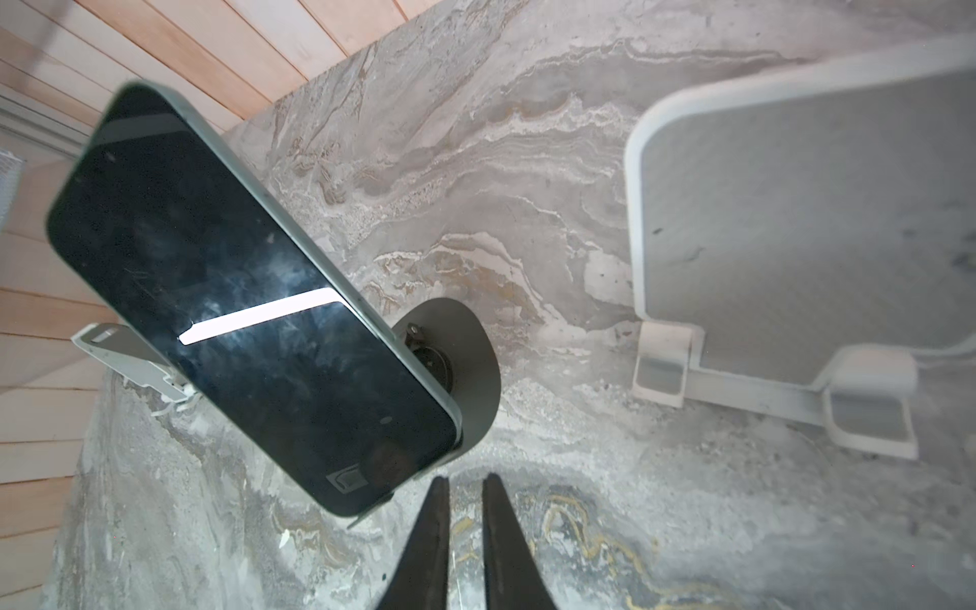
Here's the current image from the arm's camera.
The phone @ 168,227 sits 4.6 inches from the gripper's fingertips.
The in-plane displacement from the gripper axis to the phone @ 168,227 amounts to 3.6 inches to the left and 2.3 inches up.
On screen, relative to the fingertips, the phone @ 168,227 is higher.
